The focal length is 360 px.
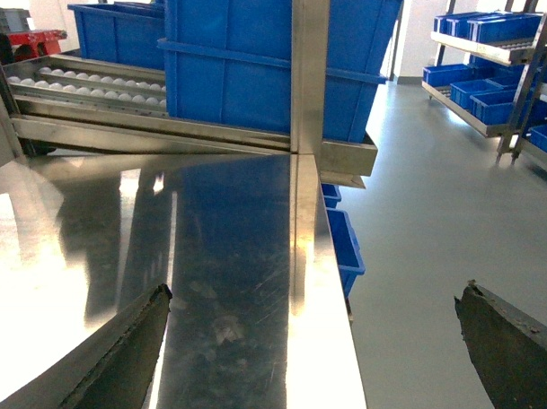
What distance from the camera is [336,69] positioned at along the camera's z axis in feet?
2.459

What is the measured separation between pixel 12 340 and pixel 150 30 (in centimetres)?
109.2

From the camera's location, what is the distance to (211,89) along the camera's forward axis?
79.7cm

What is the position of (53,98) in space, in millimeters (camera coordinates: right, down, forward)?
(-565, -274, 938)

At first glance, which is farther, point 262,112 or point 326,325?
point 262,112

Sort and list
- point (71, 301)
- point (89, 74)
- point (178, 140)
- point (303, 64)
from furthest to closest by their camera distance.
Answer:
point (89, 74) > point (178, 140) > point (303, 64) > point (71, 301)

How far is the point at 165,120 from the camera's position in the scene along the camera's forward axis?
78.1 centimetres

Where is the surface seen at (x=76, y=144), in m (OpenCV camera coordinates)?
(-0.418, -0.127, 0.774)

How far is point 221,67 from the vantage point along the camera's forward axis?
2.530 ft

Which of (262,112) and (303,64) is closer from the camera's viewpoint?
(303,64)

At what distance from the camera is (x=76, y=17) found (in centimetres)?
114.3

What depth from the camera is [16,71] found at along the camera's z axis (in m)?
1.023

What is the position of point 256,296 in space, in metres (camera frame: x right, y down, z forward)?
(-0.019, 0.101, 0.393)

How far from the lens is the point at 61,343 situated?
336 mm

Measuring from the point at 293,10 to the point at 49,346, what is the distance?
23.91 inches

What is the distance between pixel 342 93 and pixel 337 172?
0.572ft

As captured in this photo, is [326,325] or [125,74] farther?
[125,74]

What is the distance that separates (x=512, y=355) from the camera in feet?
0.253

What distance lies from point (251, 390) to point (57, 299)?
24.0cm

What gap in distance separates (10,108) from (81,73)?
419 millimetres

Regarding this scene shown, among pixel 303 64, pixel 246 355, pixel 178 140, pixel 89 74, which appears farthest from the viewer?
pixel 89 74

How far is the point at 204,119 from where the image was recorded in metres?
0.833

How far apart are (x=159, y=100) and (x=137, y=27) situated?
1.140 ft
